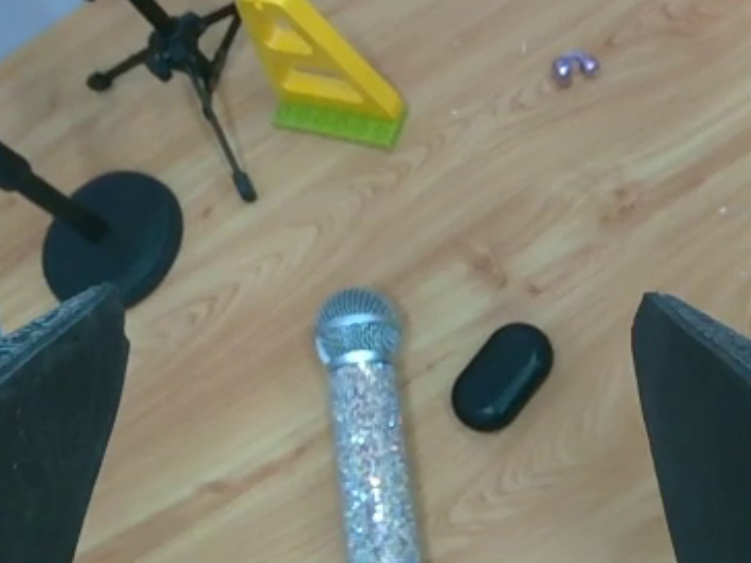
Query: To pick up the black case, how wide is it across? Reply in plain English.
Result: 0.038 metres, roughly.
Query: The black case length? Reply in plain English.
Result: I make the black case about 0.067 metres.
Query: What's the distance from my viewpoint to the silver microphone? Reply in plain English.
Result: Around 0.469 metres.
Query: What's the depth of the black case in this frame? Reply in plain English.
Result: The depth is 0.489 metres.
